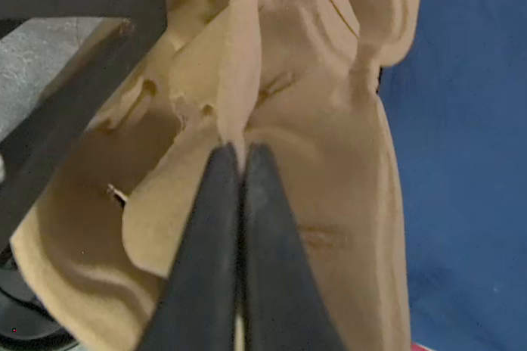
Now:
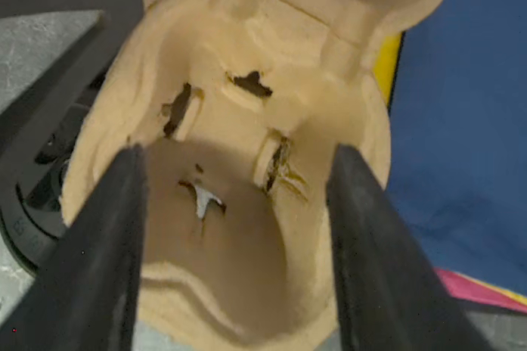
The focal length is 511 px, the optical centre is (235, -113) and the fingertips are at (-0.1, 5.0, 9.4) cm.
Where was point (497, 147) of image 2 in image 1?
[458, 214]
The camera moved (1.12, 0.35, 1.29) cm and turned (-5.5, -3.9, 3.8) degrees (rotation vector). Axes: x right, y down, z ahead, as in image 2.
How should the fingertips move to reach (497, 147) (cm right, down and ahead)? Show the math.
Same point in image 1: (458, 214)
Lens distortion: small
Without the rotation = (458, 214) rotated by (5.5, 3.9, -3.8) degrees = (507, 142)
Parallax in x = 507 - 497 = 10 px
Pixels from centre = 507 - 235 = 272 px
Depth = (focal length * move right - pixels from centre * move ahead) / parallax = (511 * 1.12 - 272 * 1.29) / 10 = (572.32 - 350.88) / 10 = 221.44 / 10 = 22.1 cm
Right of the camera ~ 11.4 cm
Down from the camera ~ 10.6 cm
From the fingertips = (right, down, depth) - fingertips = (11.4, 10.6, 22.1) - (-0.1, 5.0, 9.4) = (11.5, 5.6, 12.7) cm
Would closing now pinch that exact spot? no
